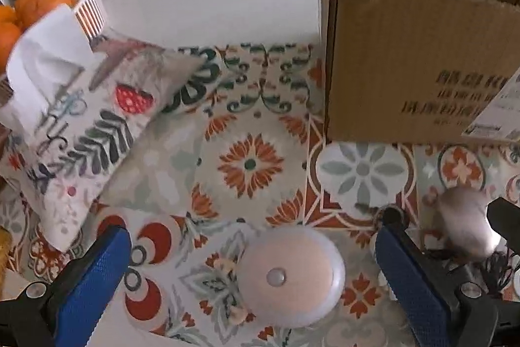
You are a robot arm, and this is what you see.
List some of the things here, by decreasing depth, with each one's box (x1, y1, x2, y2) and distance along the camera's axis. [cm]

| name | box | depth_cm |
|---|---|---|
| silver round object | [266, 267, 287, 288] | 17.6 |
| round white lid | [236, 226, 345, 327] | 17.4 |
| silver round object | [26, 282, 47, 299] | 6.3 |
| silver round object | [460, 282, 482, 299] | 6.1 |

